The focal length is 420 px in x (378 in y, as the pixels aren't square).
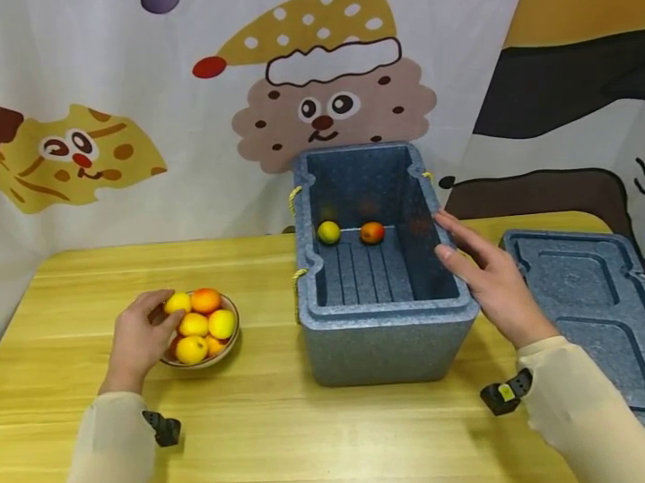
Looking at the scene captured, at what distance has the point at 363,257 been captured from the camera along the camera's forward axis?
704 millimetres

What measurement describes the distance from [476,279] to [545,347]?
8.6cm

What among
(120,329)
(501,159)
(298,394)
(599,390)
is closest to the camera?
(599,390)

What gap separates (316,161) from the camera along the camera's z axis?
0.611 metres

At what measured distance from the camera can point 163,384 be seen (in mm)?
587

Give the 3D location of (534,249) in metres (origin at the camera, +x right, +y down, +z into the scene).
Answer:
(0.335, 0.014, 0.693)

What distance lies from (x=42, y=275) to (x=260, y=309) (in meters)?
0.414

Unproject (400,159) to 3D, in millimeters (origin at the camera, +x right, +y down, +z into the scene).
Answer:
(113, -131, 618)

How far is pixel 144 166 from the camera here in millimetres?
593

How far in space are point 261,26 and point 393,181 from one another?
326 mm

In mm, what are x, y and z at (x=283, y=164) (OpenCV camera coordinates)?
(-59, -126, 617)

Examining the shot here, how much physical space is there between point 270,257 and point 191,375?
0.253 metres

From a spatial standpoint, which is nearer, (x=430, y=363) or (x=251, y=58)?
(x=251, y=58)

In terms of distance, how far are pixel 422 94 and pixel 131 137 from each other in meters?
0.385

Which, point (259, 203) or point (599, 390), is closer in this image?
point (599, 390)

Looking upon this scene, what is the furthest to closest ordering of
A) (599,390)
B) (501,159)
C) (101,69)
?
(501,159), (101,69), (599,390)

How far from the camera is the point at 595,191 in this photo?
763mm

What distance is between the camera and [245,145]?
1.859ft

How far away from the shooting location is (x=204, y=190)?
0.643m

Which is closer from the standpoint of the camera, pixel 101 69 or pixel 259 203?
pixel 101 69

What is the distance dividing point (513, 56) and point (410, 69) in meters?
0.117

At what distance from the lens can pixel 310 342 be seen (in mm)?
455

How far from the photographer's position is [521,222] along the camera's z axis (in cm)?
76.1
